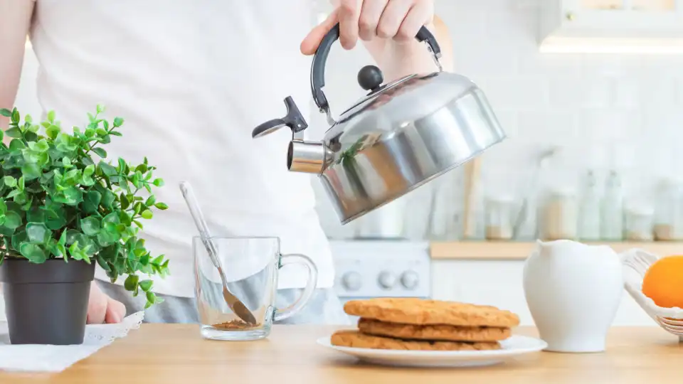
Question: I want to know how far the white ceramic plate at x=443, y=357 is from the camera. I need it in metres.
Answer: 1.069m

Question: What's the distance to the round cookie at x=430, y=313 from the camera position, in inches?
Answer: 42.8in

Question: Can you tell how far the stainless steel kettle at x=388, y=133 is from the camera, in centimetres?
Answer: 119.1cm

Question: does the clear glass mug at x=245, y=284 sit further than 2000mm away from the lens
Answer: No

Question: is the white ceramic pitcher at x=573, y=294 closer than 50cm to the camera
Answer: No

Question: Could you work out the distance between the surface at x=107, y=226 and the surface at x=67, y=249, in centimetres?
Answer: 4.4cm

